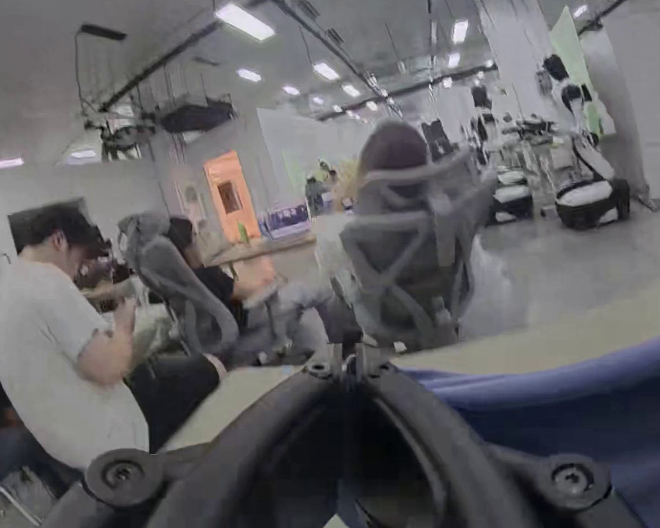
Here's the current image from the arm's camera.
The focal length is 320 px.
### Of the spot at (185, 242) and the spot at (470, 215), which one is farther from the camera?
The spot at (185, 242) lies farther out.

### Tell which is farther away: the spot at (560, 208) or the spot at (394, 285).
The spot at (560, 208) is further away.

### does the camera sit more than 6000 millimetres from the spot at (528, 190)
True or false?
False

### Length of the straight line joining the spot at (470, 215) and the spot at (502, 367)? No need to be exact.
It comes to 438 millimetres.

